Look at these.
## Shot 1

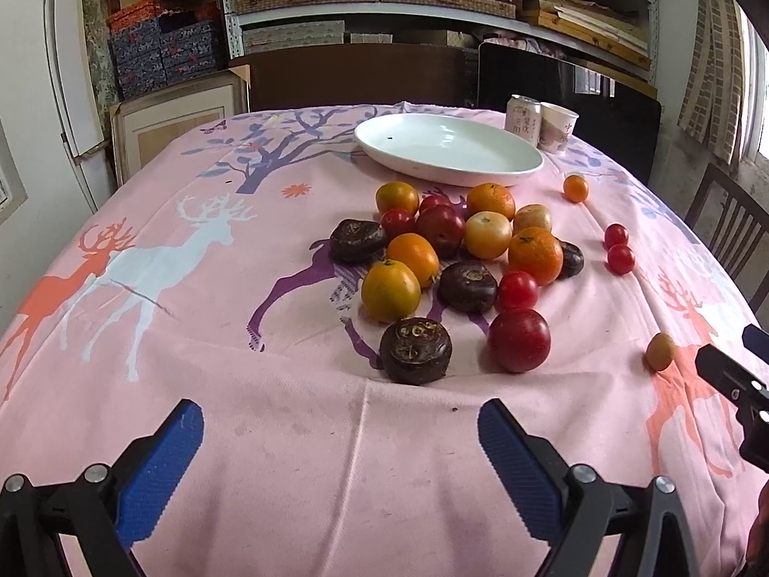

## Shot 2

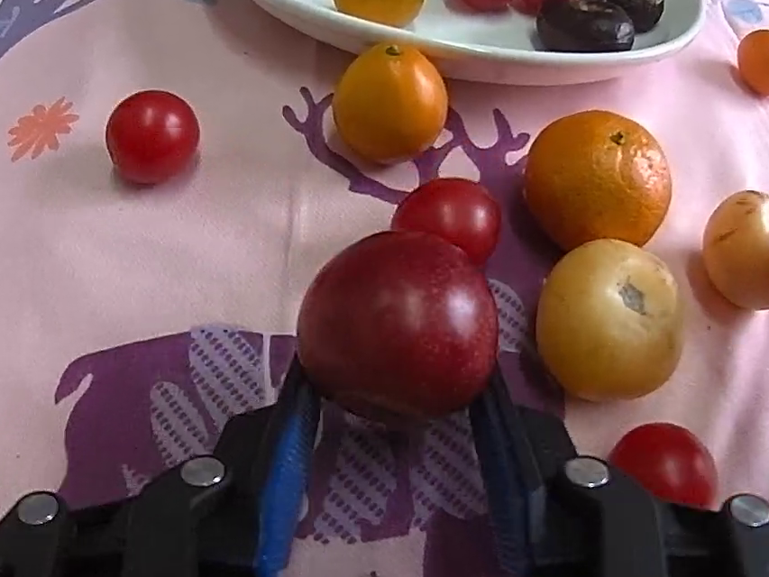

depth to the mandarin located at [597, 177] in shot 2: 15 cm
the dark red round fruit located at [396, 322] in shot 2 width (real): 4 cm
